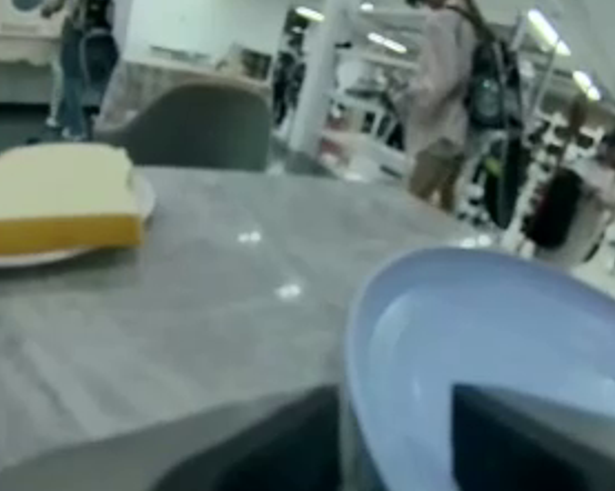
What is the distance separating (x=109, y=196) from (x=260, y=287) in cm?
9.9

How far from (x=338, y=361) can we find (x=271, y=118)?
77.3 centimetres

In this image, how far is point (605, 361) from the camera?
137mm

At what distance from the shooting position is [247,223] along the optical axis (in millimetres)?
262

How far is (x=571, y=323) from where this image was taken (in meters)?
0.16

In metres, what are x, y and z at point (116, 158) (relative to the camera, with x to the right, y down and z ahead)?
(-0.141, -0.060, 0.236)

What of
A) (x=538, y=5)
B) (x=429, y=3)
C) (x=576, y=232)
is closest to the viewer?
(x=429, y=3)

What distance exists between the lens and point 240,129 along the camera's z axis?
777 mm

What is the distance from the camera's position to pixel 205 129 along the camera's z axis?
0.73 m

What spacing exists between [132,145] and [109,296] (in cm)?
63.7

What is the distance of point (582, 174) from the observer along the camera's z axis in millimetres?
1698

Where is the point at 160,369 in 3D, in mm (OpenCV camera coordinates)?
(-62, 51, 136)

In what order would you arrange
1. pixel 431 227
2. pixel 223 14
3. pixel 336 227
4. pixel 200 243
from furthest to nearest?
pixel 223 14
pixel 431 227
pixel 336 227
pixel 200 243

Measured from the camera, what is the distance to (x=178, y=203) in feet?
0.87

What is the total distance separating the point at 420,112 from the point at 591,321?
120.5cm

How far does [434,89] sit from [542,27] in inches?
115.92

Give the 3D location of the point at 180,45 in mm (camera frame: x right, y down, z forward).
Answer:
(-2149, -3106, 4895)

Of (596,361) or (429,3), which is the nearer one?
(596,361)

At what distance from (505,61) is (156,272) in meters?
1.41

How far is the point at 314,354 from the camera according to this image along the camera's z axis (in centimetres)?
15.9

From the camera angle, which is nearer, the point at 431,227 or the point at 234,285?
the point at 234,285

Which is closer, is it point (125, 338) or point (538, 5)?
point (125, 338)

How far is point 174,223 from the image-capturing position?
0.24 meters
